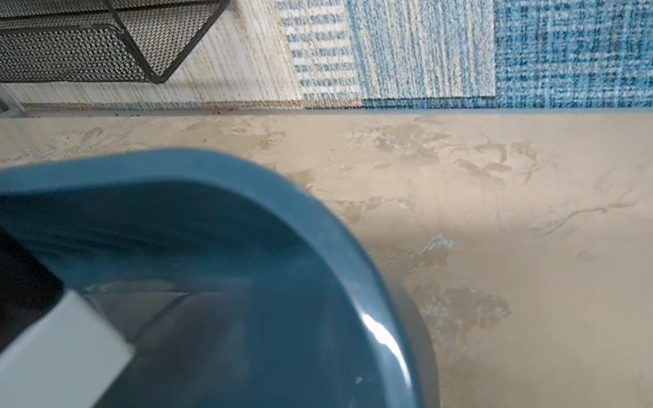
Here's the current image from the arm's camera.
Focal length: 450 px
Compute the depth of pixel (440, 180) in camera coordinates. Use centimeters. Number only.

33.1

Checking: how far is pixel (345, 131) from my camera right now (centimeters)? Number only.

41.3

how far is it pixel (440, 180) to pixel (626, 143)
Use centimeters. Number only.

13.7

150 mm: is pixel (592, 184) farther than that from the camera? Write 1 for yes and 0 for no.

1

